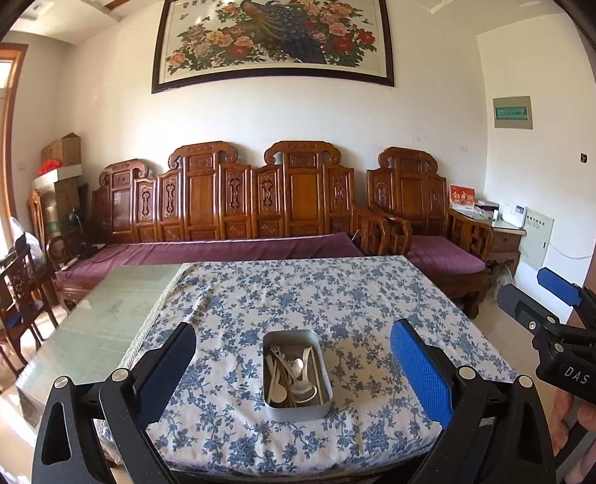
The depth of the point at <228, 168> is 1.56 m.
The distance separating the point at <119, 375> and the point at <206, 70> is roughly 1.91 m.
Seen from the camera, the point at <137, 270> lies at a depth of 0.90 m.
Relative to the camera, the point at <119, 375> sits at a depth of 0.06 m.
